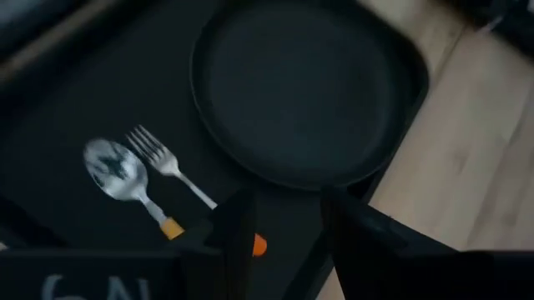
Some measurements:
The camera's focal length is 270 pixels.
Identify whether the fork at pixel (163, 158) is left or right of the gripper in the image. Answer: left
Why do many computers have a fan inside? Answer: The fan moves air over hot parts to keep them from overheating.
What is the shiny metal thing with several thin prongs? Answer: A fork.
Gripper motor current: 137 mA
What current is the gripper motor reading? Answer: 137 mA.
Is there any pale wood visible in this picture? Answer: Yes, there is a pale wooden surface on the right side.
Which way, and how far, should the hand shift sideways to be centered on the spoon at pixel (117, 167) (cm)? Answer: 15.5 centimetres left
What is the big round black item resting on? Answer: The round black item is resting on a dark, flat tray-like surface.
